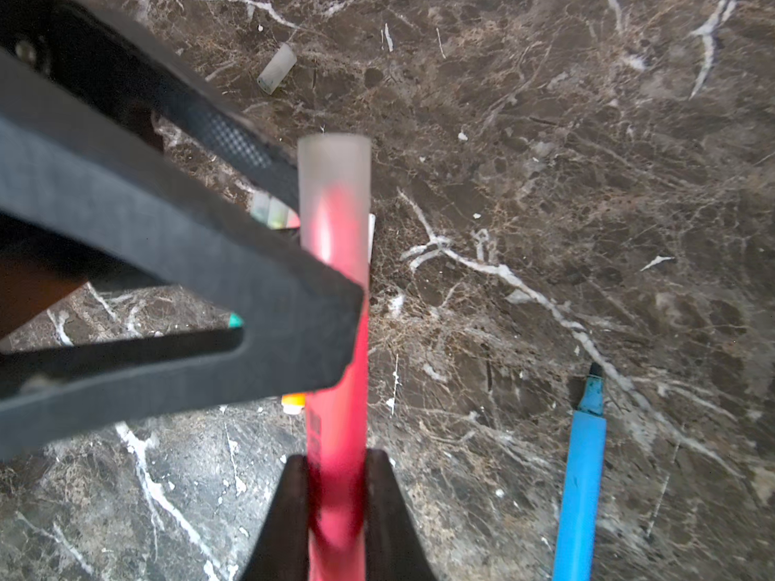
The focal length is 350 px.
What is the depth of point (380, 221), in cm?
25.0
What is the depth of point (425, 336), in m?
0.225
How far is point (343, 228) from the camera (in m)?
0.071
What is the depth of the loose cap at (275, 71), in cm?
27.3
